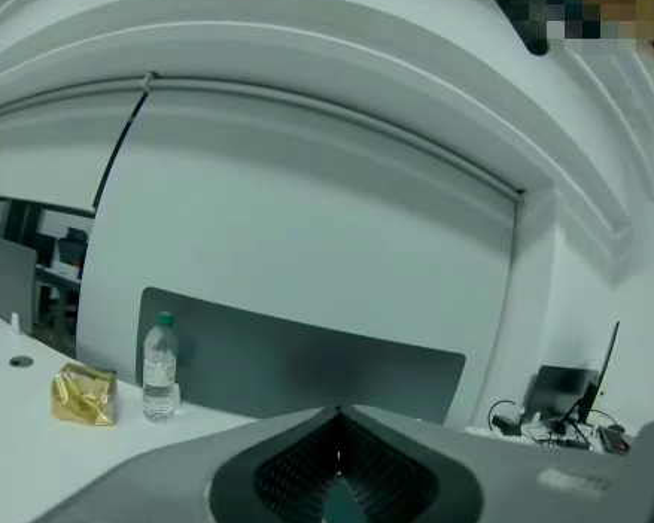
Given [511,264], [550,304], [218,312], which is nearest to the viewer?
[218,312]

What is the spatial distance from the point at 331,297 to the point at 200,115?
857 millimetres

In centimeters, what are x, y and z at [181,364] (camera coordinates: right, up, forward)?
(-32.9, -21.6, 42.1)

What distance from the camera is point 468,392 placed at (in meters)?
0.781

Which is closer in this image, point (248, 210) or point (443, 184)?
point (248, 210)

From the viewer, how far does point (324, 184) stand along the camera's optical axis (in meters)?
0.791

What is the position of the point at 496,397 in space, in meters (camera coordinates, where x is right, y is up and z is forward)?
(0.735, -0.565, 0.703)

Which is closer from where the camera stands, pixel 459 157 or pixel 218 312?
pixel 218 312

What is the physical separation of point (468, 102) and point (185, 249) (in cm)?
113.4

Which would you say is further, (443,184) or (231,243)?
(443,184)

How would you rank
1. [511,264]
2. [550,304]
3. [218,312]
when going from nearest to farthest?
[218,312] → [550,304] → [511,264]

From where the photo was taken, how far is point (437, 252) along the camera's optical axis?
825mm

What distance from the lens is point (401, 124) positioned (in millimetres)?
839

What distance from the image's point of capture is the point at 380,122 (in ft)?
2.668

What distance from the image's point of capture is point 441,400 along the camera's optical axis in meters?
0.491

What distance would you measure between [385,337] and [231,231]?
64.5 centimetres

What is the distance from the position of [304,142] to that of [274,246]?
40.3 cm

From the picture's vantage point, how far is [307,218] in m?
0.768

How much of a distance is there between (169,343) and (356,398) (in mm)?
422

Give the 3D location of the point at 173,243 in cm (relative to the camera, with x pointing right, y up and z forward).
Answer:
(-51.8, 7.4, 69.6)

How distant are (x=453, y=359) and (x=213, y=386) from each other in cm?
60.0

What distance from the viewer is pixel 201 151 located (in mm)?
744

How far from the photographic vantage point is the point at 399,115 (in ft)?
2.619
